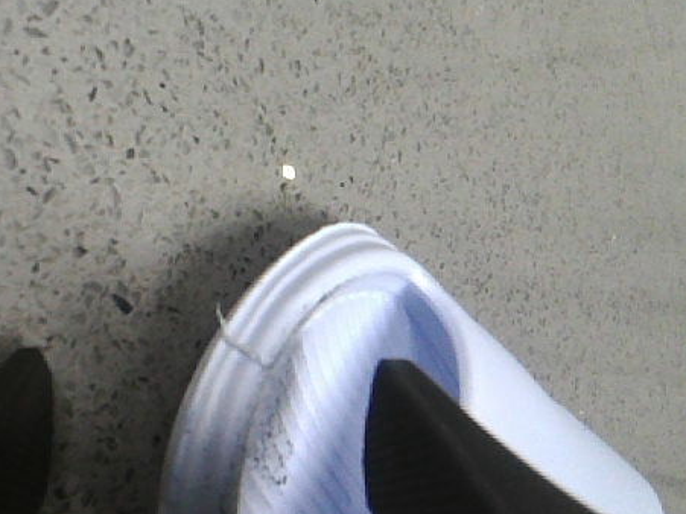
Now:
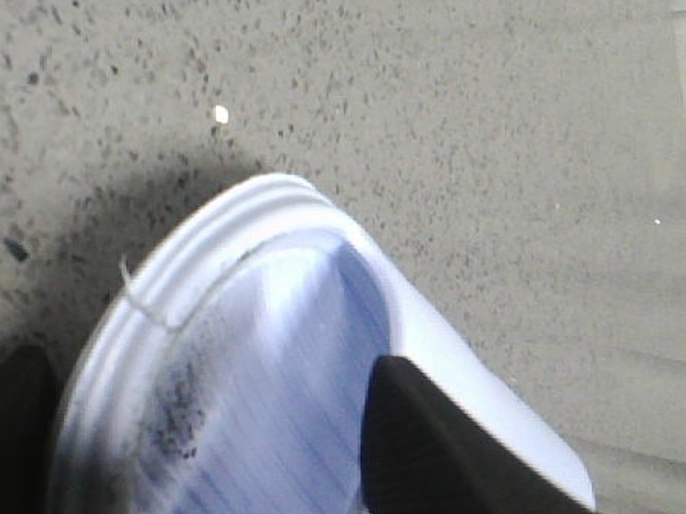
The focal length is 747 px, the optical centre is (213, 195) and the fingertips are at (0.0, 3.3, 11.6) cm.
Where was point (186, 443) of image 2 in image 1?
[278, 471]
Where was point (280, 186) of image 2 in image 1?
[348, 234]
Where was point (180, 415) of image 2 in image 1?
[272, 445]
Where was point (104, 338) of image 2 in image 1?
[207, 374]
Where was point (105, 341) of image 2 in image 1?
[209, 377]
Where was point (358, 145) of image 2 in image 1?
[414, 190]
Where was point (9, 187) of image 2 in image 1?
[115, 249]
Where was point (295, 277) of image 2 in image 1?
[366, 317]
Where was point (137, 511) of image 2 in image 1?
out of view
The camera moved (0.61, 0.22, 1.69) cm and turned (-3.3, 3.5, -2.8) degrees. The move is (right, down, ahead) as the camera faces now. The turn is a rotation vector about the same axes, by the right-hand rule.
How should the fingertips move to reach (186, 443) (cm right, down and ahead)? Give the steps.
In image 1: (278, 471)
Lens distortion: small
Without the rotation = (278, 471) rotated by (3.3, -3.5, 2.8) degrees = (219, 424)
Parallax in x = 219 - 186 = 33 px
Pixels from centre = 219 - 213 = 6 px
Depth = (focal length × move right - pixels from centre × move ahead) / parallax = (747 × 0.61 - 6 × 1.69) / 33 = (455.67 - 10.14) / 33 = 445.53 / 33 = 13.5 cm
Right of the camera = (x - centre x) × depth / focal length = (186 - 213) × 13.5 / 747 = -0.5 cm
Down from the camera = (y - centre y) × depth / focal length = (443 - 195) × 13.5 / 747 = 4.5 cm
Offset = (right, down, depth) - fingertips = (-0.5, 4.5, 13.5) - (0.0, 3.3, 11.6) = (-0.5, 1.2, 1.9) cm
Between the fingers? maybe
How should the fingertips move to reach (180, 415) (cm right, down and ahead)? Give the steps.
In image 1: (272, 445)
Lens distortion: small
Without the rotation = (272, 445) rotated by (3.3, -3.5, 2.8) degrees = (215, 399)
Parallax in x = 215 - 180 = 35 px
Pixels from centre = 215 - 213 = 2 px
Depth = (focal length × move right - pixels from centre × move ahead) / parallax = (747 × 0.61 - 2 × 1.69) / 35 = (455.67 - 3.38) / 35 = 452.29 / 35 = 12.9 cm
Right of the camera = (x - centre x) × depth / focal length = (180 - 213) × 12.9 / 747 = -0.6 cm
Down from the camera = (y - centre y) × depth / focal length = (415 - 195) × 12.9 / 747 = 3.8 cm
Offset = (right, down, depth) - fingertips = (-0.6, 3.8, 12.9) - (0.0, 3.3, 11.6) = (-0.6, 0.5, 1.3) cm
Between the fingers? maybe
